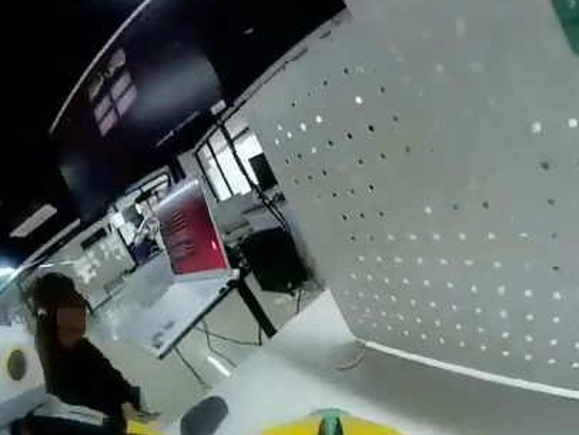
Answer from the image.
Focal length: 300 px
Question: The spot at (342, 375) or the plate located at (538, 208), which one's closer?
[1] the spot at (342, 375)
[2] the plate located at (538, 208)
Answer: 2

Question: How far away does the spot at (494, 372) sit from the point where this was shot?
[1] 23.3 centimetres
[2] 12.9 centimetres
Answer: 1

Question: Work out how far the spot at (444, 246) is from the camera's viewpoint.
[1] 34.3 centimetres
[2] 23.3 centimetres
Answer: 2

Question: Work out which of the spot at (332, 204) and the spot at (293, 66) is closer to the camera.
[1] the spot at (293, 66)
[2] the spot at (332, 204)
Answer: 1

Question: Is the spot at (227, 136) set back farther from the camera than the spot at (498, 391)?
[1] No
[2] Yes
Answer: 2

